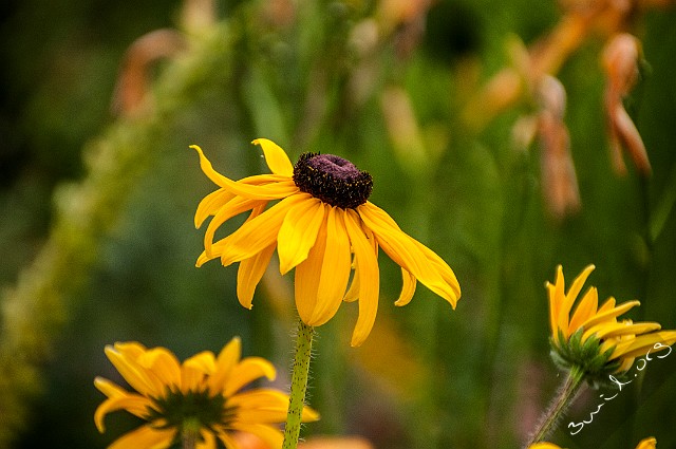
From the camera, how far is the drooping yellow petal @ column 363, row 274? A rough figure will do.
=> 33 centimetres
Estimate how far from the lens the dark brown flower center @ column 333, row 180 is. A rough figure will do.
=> 35 centimetres
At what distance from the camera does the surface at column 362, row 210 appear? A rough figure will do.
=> 35 centimetres
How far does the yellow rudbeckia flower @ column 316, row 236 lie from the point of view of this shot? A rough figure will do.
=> 33 centimetres
